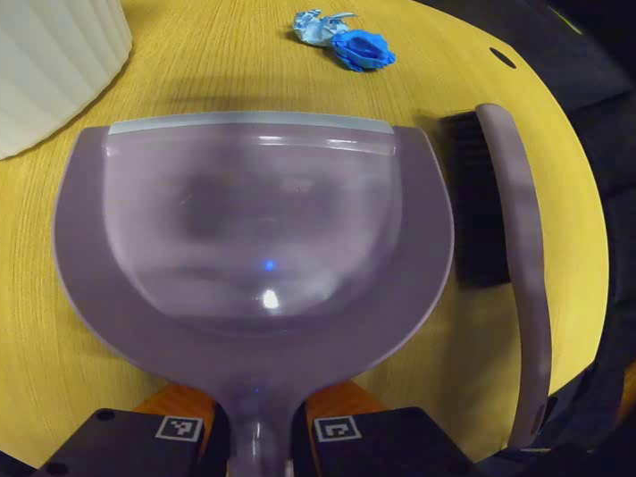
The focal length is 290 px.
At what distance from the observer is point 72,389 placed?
0.11 metres

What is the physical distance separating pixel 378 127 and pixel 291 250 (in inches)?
3.93

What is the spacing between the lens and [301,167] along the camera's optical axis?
0.15 metres

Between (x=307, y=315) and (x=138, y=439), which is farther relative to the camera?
(x=307, y=315)

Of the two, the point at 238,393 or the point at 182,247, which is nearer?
the point at 238,393

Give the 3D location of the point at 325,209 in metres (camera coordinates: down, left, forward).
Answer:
(-0.018, -0.004, 0.156)

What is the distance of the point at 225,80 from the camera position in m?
0.18

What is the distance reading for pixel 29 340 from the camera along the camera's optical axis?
10.5cm

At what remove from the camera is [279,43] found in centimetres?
19.4

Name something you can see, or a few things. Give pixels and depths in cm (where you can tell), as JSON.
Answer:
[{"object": "white ribbed garbage bin", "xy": [16, 62]}, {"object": "blue crumpled trash", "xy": [347, 43]}, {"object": "mauve dustpan", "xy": [258, 232], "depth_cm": 14.6}, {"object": "pink broom", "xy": [513, 232]}]

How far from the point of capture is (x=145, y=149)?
0.13 meters

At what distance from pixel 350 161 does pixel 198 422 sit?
0.16m

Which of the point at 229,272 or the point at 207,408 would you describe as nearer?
the point at 207,408

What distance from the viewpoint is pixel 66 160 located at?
13.3 centimetres

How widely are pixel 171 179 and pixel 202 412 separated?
5.12 inches

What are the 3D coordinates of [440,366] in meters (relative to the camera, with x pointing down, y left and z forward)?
(0.102, -0.096, 0.177)

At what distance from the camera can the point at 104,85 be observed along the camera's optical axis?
0.441 ft

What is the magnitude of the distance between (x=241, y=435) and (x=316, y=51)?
0.972ft
